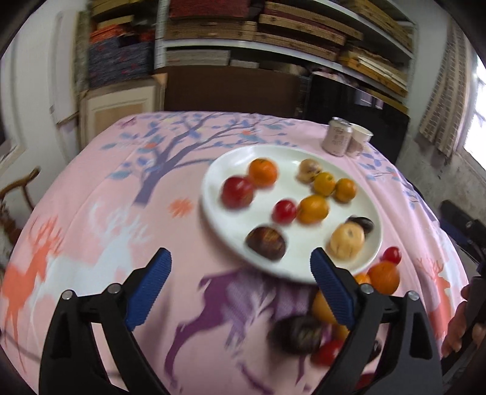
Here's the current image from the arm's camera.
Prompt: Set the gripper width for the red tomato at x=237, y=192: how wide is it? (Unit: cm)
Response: 3.9 cm wide.

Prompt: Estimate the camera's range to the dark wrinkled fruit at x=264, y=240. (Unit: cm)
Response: I'd estimate 17.4 cm.

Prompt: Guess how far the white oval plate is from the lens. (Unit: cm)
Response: Somewhere near 32.7 cm.

